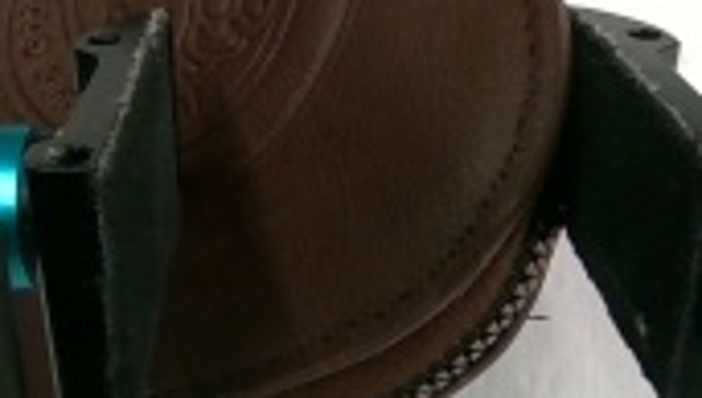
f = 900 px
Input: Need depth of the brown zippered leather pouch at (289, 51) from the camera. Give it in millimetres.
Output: 109 mm
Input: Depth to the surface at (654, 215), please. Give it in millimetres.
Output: 84 mm
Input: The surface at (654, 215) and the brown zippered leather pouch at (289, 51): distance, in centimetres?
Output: 4.7 cm
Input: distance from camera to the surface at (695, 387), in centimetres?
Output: 8.4 cm
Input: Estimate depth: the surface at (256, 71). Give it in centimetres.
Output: 11.1 cm
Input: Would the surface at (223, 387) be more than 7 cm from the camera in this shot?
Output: yep
